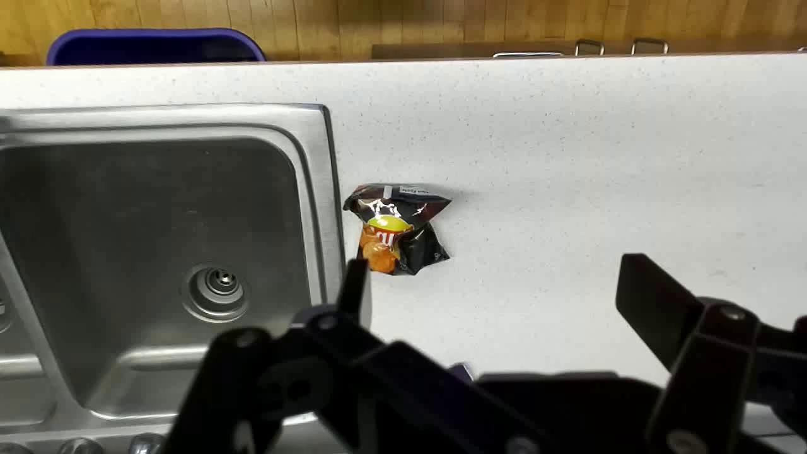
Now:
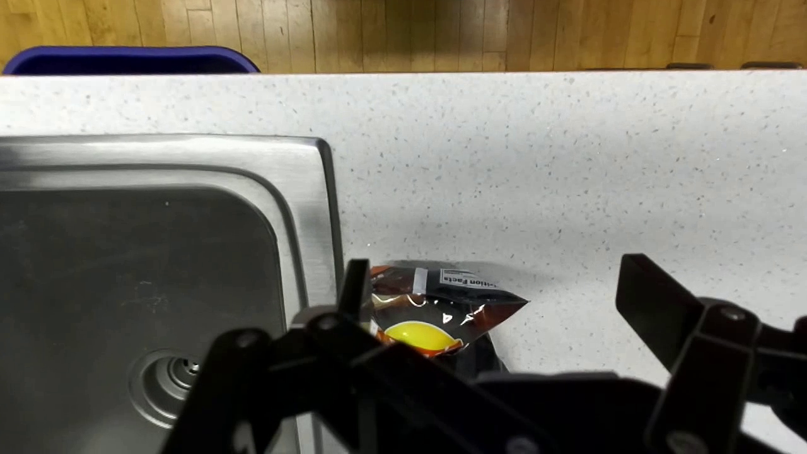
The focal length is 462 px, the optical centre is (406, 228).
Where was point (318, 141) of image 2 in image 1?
[321, 106]
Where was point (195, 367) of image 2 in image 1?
[226, 278]
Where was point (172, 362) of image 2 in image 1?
[209, 273]
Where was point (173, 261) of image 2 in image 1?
[211, 195]
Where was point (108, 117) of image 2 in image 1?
[186, 93]
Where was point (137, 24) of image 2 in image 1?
[134, 0]
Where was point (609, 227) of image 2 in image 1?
[507, 158]
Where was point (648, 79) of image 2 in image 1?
[524, 64]
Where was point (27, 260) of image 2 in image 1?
[103, 197]
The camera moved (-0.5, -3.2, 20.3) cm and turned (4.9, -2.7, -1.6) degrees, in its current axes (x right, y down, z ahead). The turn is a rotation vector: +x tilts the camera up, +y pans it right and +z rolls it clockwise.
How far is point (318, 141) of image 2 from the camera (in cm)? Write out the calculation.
Same point in image 1: (321, 106)
Lens distortion: small
With the camera's turn undone = (321, 106) rotated by (-4.9, 2.7, 1.6) degrees = (348, 146)
Parallax in x = 348 - 318 = 30 px
Pixels from centre = 348 - 406 = -58 px
Depth = (focal length × move right - pixels from centre × move ahead) / parallax = (462 × (-0.5) - (-58) × 20.3) / 30 = (-231 - (-1177.4)) / 30 = 946.4 / 30 = 31.5 cm
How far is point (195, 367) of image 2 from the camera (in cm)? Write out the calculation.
Same point in image 1: (226, 278)
Lens distortion: small
With the camera's turn undone = (226, 278) rotated by (-4.9, 2.7, 1.6) degrees = (247, 312)
Parallax in y = 312 - 367 = -55 px
Pixels from centre = 312 - 228 = 84 px
Depth = (focal length × move down - pixels from centre × move ahead) / parallax = (462 × (-3.2) - 84 × 20.3) / (-55) = (-1478.4 - 1705.2) / (-55) = -3183.6 / (-55) = 57.9 cm
